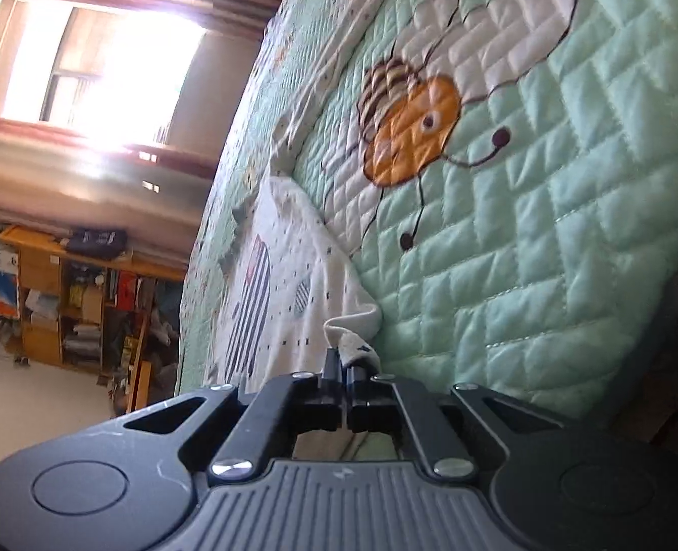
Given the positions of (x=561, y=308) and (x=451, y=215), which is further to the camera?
(x=451, y=215)

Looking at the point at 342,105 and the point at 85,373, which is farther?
the point at 85,373

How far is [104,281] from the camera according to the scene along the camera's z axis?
217.9cm

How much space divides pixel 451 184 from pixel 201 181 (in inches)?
98.35

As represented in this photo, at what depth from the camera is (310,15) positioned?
49.4 cm

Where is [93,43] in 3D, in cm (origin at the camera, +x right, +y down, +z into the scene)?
(-210.3, -195.9, 225.0)

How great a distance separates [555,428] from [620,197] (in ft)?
0.178

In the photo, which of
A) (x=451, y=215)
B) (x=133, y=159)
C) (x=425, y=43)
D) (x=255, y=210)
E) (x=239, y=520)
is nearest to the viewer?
(x=239, y=520)

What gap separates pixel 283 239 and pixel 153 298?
2392 mm

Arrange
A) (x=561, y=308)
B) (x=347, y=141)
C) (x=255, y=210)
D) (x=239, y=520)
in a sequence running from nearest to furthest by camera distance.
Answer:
(x=239, y=520) < (x=561, y=308) < (x=347, y=141) < (x=255, y=210)

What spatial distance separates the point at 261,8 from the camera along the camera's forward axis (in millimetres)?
1931

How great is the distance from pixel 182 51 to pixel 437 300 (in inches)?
116.76

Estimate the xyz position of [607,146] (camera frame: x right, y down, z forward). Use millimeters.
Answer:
(66, -32, 72)

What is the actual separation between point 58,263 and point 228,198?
78.28 inches

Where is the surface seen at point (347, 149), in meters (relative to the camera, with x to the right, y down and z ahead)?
(0.005, -0.076, 0.218)

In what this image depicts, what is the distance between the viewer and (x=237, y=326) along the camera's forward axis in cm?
39.4

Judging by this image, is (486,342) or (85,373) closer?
(486,342)

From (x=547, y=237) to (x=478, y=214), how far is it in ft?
0.093

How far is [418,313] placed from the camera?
133mm

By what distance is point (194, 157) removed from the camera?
7.453 ft

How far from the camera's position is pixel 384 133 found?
0.178m

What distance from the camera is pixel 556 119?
0.088m

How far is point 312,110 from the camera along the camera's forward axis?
30.7 centimetres
